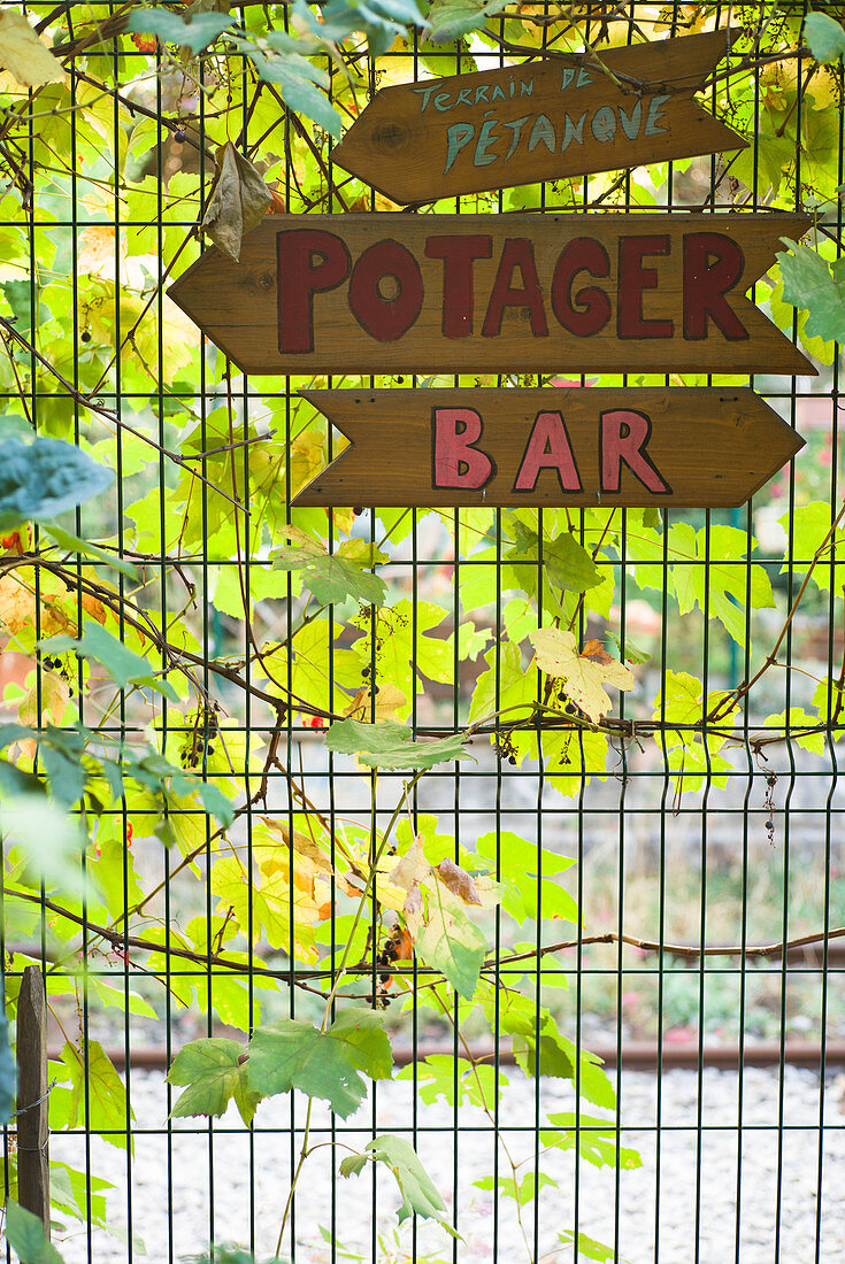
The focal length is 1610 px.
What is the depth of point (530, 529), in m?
2.07
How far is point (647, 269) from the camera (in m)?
1.95
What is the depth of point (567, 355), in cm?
196.0
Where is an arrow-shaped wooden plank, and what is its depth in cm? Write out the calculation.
Location: (497, 293)
Edges: (174, 293), (806, 228)
Size in the image = √((806 − 174)² + (293 − 228)²) = 635 px
True size ≈ 76.8 cm
Distance from the camera = focal length × true size / size in the image = 1610 × 76.8 / 635 = 194.7 cm
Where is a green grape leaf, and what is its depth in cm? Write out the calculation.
Location: (392, 745)
Edges: (327, 735), (470, 756)
Size in the image = √((470 − 327)² + (756 − 735)²) = 145 px
True size ≈ 16.3 cm
Distance from the camera = focal length × true size / size in the image = 1610 × 16.3 / 145 = 181.0 cm
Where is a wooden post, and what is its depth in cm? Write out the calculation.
Location: (33, 1097)
Edges: (30, 965), (48, 1236)
Size in the image = √((48 − 30)² + (1236 − 965)²) = 272 px
True size ≈ 31.1 cm
Distance from the camera = focal length × true size / size in the image = 1610 × 31.1 / 272 = 184.1 cm
